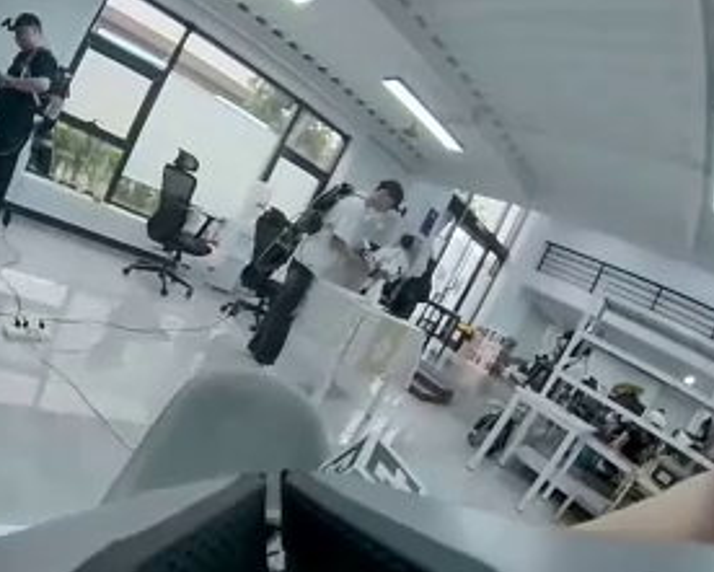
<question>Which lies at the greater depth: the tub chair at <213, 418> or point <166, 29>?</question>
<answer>Point <166, 29>.</answer>
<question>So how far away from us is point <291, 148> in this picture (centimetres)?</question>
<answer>Around 438.9 cm.</answer>
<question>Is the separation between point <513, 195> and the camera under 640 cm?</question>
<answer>Yep.</answer>
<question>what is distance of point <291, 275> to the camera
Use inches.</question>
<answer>Around 96.2 in.</answer>
